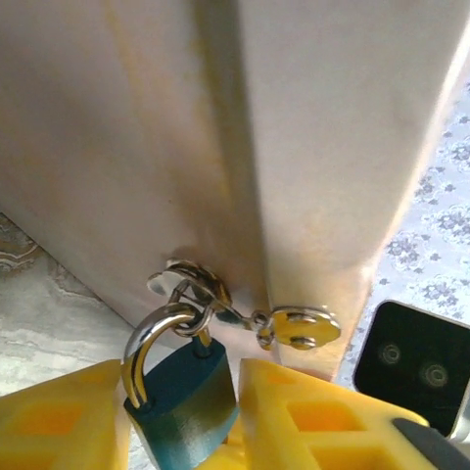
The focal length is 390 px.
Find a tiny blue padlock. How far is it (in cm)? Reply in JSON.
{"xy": [180, 406], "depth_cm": 7.7}
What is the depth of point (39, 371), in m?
0.125
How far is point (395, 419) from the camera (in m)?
0.062
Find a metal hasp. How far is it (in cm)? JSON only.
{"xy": [305, 328], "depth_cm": 7.4}
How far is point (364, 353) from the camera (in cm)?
16.0
